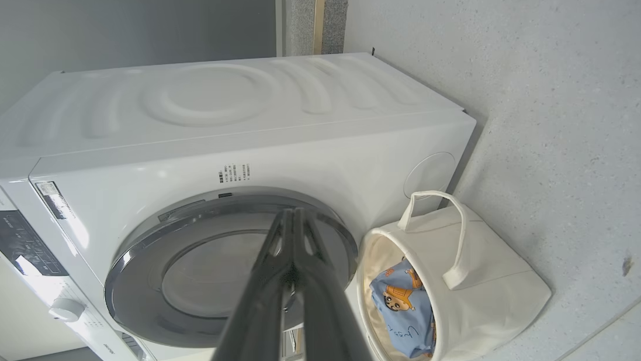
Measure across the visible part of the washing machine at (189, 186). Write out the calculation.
Real span ≈ 84.4 cm
Edge pixels: (49, 311), (340, 54)
Span in pixels = √((340 - 49)² + (311 - 54)²) = 388 px
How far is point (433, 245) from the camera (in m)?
0.484
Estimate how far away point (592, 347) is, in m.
0.371
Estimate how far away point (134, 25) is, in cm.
89.5
